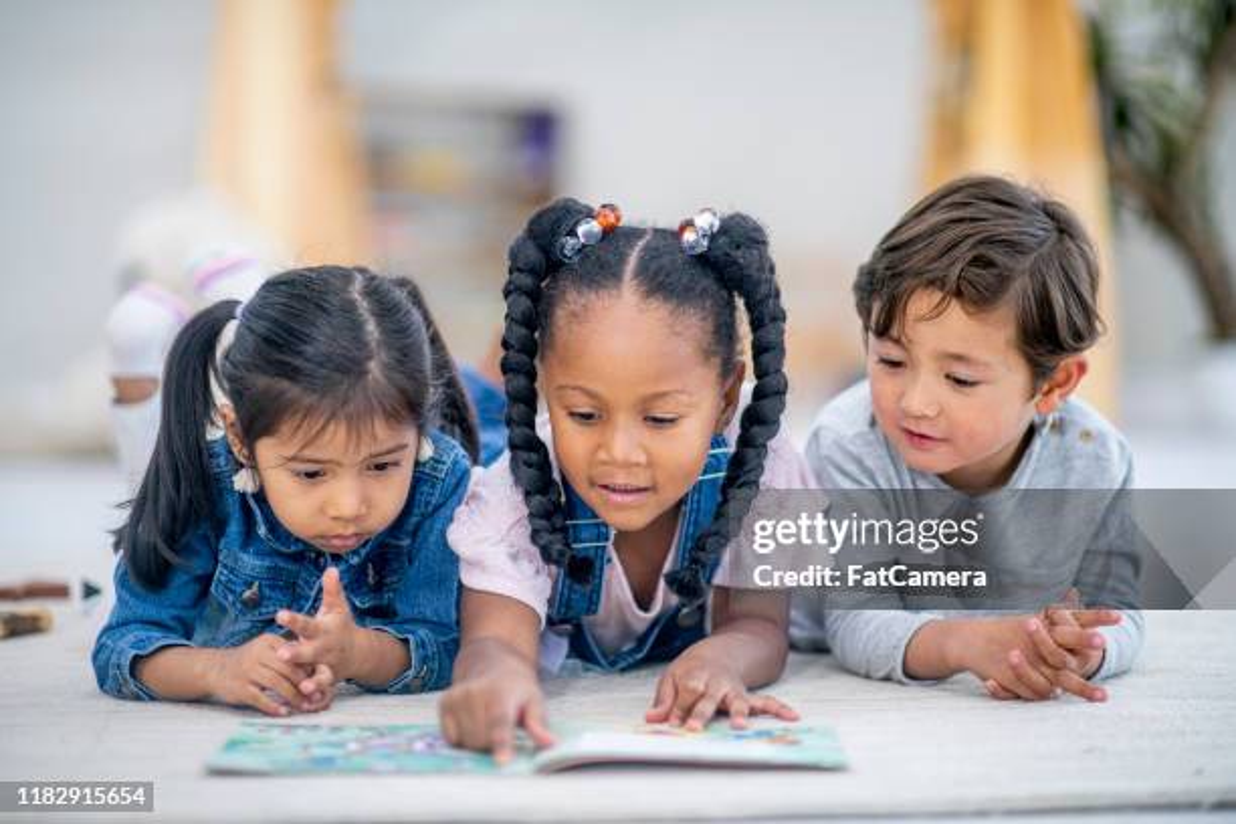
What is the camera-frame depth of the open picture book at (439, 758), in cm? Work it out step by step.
Edges: (217, 750), (845, 750)
True span parallel to the image plane ≈ 34.7 cm
Apparent span = 845 − 217 = 628 px
Focal length ≈ 2640 px
Depth = focal length × true span / apparent span = 2640 × 34.7 / 628 = 145.9 cm
